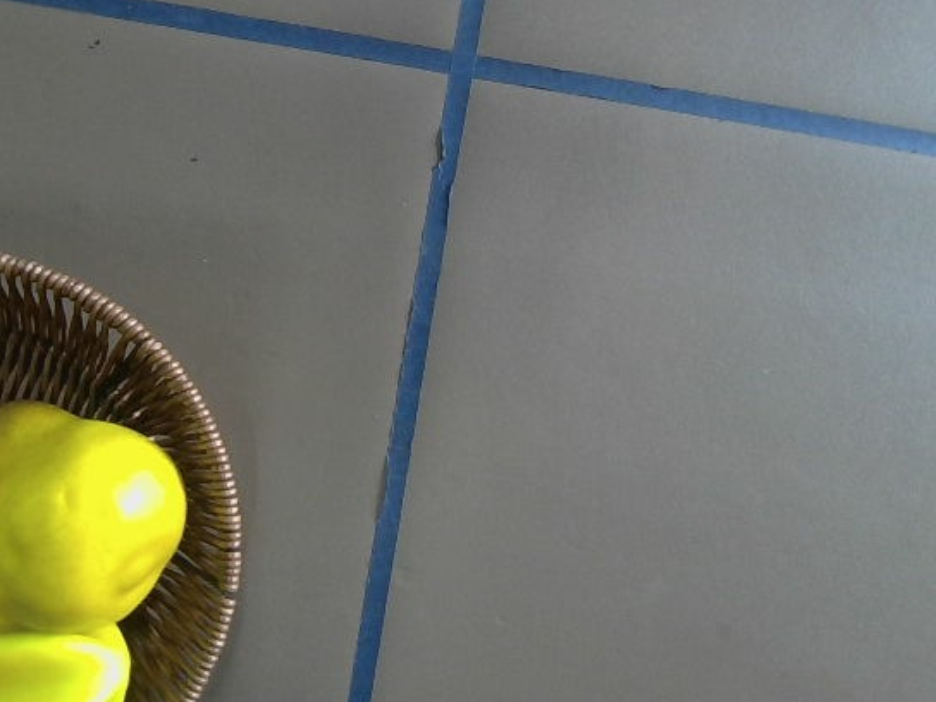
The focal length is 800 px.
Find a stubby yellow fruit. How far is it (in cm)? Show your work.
Pixel: (81, 520)
Edges: (76, 632), (84, 421)
Size in pixels = √((84 - 76)² + (632 - 421)²) = 211 px
Actual size ≈ 7.6 cm
Depth = focal length · actual size / size in pixels = 800 · 7.6 / 211 = 28.8 cm
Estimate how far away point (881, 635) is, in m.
0.366
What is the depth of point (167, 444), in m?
0.327
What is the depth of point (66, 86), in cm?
34.5
